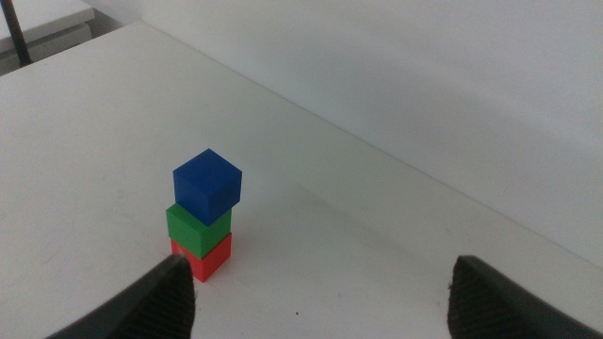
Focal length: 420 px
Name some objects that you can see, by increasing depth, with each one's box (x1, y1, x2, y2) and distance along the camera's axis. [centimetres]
blue cube: [173, 149, 242, 226]; 43.2 cm
green cube: [166, 203, 232, 258]; 45.5 cm
red cube: [171, 233, 232, 282]; 49.4 cm

